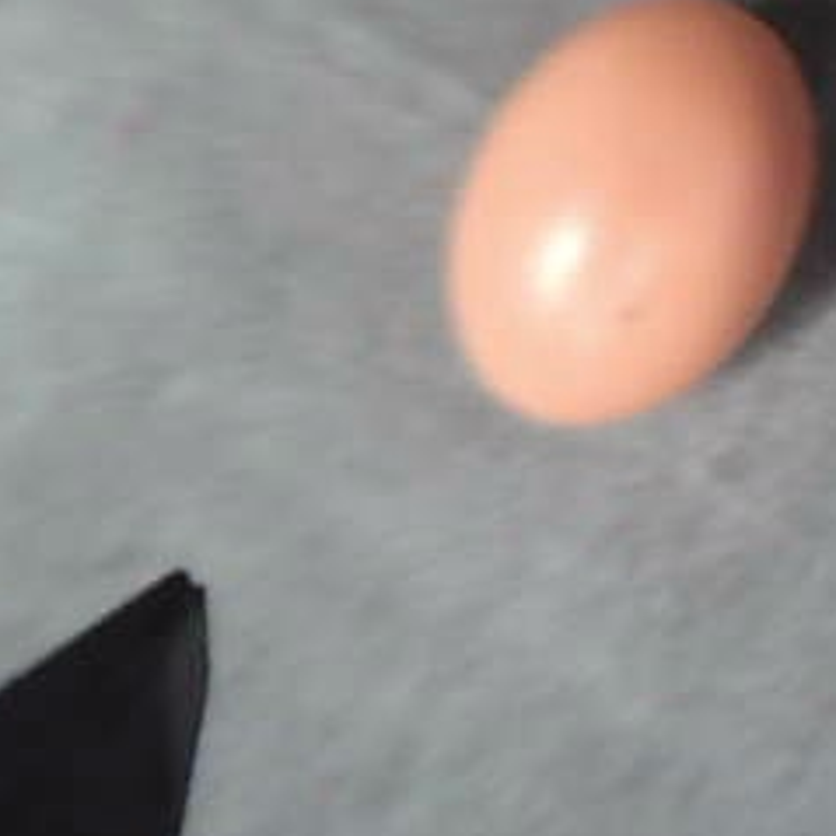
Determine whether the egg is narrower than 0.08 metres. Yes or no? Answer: Yes.
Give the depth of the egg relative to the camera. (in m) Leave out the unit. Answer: 0.190
